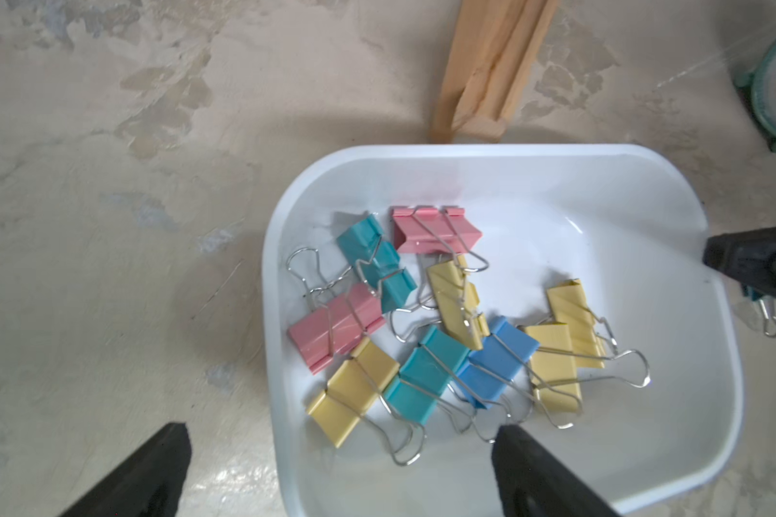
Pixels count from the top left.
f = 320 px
[request] I'm curious how wide the pink binder clip at (x=429, y=229) is. I need it in cm.
[reply] About 2.7 centimetres.
[request] Calculate the distance from the pink binder clip at (x=429, y=229) to the yellow clip at (x=445, y=275). I need it in cm.
[reply] About 2.7 centimetres.
